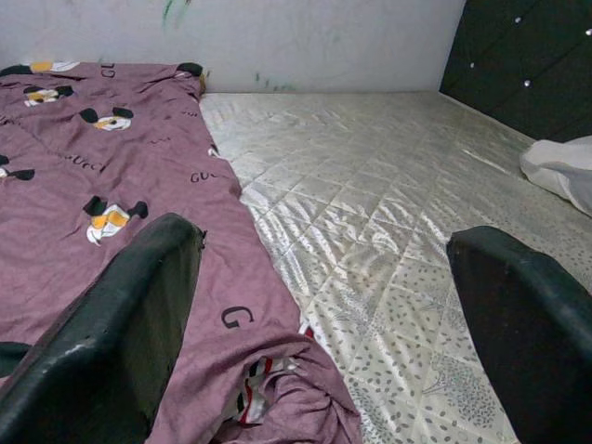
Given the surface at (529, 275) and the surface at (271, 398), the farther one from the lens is the surface at (271, 398).
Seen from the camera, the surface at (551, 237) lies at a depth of 0.82 m.
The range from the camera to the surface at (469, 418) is 0.47 m.
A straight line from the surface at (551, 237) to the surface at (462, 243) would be 0.89 m long.
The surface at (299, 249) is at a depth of 0.69 m.
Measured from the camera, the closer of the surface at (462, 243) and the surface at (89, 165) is the surface at (462, 243).
